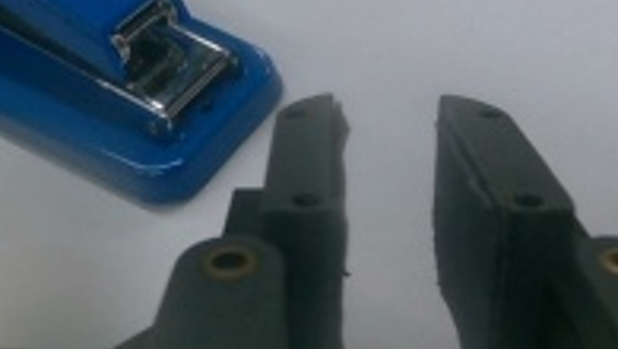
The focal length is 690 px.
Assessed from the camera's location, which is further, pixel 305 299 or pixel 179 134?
pixel 179 134

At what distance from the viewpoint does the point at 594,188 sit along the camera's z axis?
0.507 ft

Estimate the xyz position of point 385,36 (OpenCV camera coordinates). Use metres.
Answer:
(0.021, -0.039, 0.191)

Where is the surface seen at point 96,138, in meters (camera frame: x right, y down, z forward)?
(-0.050, -0.009, 0.162)

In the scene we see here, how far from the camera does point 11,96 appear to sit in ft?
0.568

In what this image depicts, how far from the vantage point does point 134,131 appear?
16.0 centimetres

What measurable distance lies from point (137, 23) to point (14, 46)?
4.1cm

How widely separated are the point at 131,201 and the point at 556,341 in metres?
0.112

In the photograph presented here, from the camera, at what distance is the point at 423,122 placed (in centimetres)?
17.0

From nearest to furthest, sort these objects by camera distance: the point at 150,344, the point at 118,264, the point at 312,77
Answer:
1. the point at 150,344
2. the point at 118,264
3. the point at 312,77

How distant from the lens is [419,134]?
168mm

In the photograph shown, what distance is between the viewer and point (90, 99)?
0.164 metres

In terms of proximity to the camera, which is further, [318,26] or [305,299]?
[318,26]

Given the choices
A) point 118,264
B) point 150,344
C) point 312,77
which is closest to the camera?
point 150,344

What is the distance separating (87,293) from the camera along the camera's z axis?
0.490 feet

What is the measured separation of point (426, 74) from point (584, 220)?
56 mm

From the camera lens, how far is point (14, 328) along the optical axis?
0.146m

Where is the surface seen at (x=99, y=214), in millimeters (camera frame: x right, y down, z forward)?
(-48, 9, 161)

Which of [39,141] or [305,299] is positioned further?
[39,141]

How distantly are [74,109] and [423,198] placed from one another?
0.086 m

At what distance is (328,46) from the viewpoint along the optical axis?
7.49 inches

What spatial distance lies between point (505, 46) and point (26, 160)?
129 millimetres

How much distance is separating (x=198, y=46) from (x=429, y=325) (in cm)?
8.5
